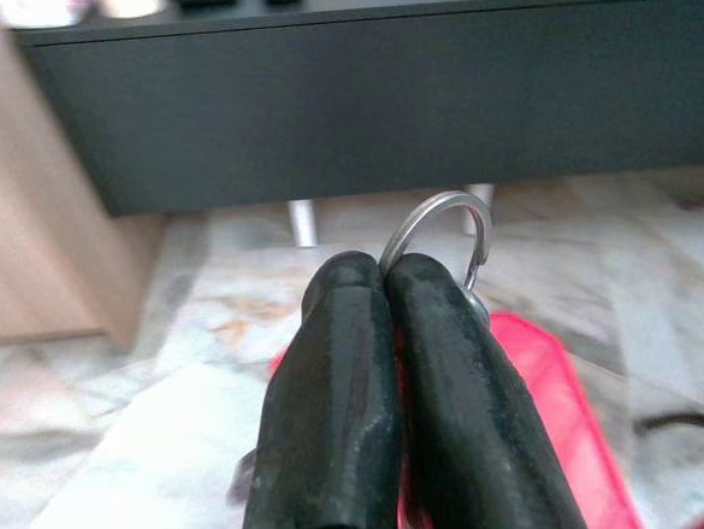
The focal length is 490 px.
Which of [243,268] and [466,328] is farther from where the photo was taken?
[243,268]

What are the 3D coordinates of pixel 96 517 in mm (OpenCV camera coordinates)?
(-411, 407, 770)

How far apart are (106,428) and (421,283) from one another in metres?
0.96

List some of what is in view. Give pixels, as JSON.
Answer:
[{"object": "keys", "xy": [444, 231]}]

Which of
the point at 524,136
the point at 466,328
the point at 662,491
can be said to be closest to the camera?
the point at 466,328

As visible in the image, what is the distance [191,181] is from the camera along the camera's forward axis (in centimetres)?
89.6

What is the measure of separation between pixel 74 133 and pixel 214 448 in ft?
1.93

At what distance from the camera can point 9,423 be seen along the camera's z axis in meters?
0.88

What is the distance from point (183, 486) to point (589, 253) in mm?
954

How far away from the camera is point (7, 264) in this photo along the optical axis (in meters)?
0.77

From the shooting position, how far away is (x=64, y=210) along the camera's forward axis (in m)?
0.80

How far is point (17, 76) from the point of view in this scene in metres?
0.72

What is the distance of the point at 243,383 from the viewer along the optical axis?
0.92 metres

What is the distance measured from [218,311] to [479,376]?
103.3 cm

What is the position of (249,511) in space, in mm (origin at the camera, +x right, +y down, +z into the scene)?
(-13, 31, 60)

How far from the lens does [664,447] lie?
792 millimetres

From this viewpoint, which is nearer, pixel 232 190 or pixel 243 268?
pixel 232 190

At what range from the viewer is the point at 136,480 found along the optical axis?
807 mm
